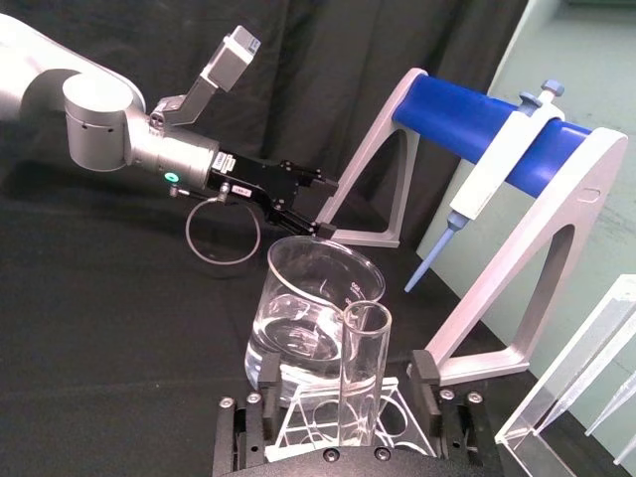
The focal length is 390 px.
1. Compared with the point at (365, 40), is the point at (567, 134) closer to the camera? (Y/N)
Y
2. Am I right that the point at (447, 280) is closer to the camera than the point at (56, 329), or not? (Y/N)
N
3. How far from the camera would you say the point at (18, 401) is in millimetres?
271 millimeters
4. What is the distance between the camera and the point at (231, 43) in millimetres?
319 millimeters
